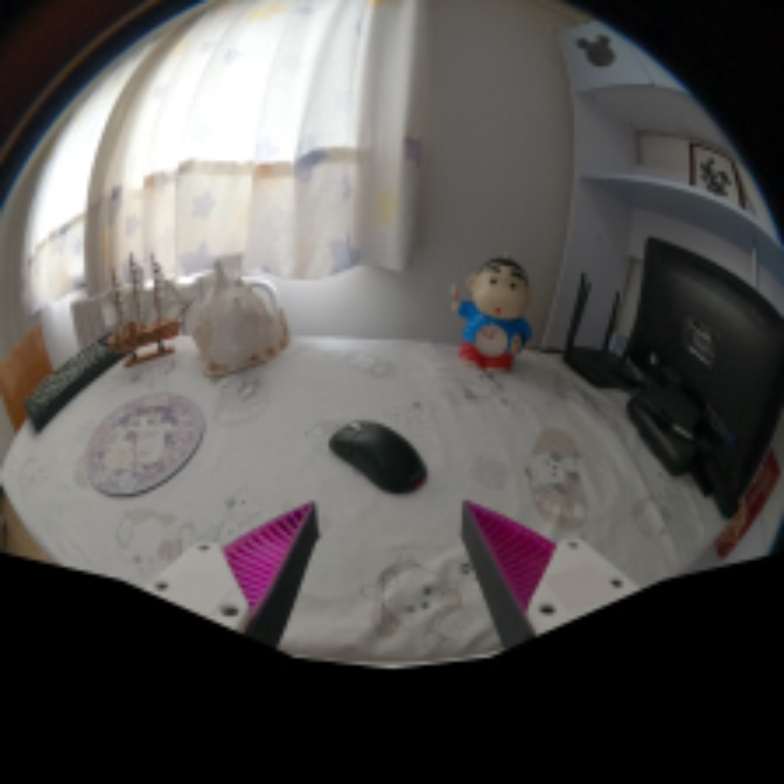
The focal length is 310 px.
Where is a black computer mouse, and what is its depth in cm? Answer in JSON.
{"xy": [376, 453], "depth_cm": 33.9}
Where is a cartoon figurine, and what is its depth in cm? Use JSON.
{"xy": [491, 323], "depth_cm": 54.3}
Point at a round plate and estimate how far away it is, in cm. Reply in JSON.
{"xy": [145, 442], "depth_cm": 31.4}
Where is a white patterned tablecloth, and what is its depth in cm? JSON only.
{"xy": [355, 547], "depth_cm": 26.2}
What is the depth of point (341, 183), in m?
0.58
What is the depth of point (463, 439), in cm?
41.2
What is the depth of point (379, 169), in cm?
63.6
